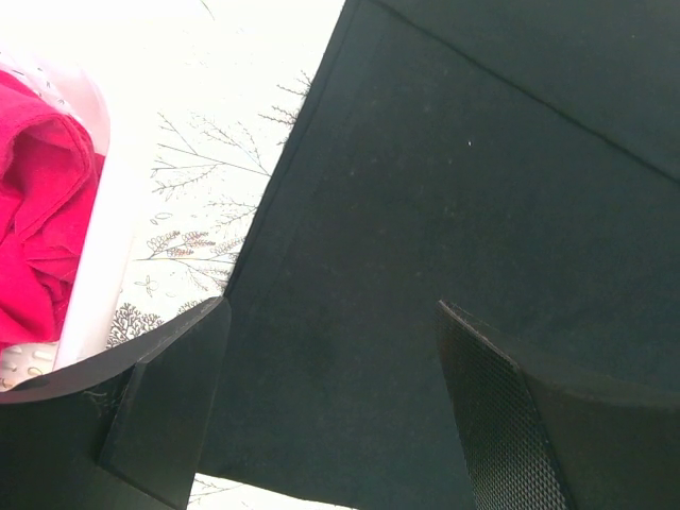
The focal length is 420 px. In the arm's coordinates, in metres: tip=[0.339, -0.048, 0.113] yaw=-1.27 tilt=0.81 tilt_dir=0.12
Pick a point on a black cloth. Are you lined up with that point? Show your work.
Black cloth: pixel (457, 174)
Spot straight below the gripper: (298, 276)
Gap right in the picture ≈ 0.096 m
Gap up in the picture ≈ 0.060 m
Picture right, in the arm's axes = (cos(yaw), sin(yaw)) = (cos(-1.27), sin(-1.27)) = (0.296, -0.955)
Picture up, in the arm's axes = (-sin(yaw), cos(yaw)) = (0.955, 0.296)
Move = gap right × picture right + gap up × picture up = 0.096 × (0.296, -0.955) + 0.060 × (0.955, 0.296) = (0.086, -0.074) m
New position = tip + move = (0.339, -0.048) + (0.086, -0.074) = (0.425, -0.122) m
Length of the move = √(0.086² + (-0.074)²) = 0.113 m
Lined up (within 0.02 m)? 0.113 ≥ 0.02, so no
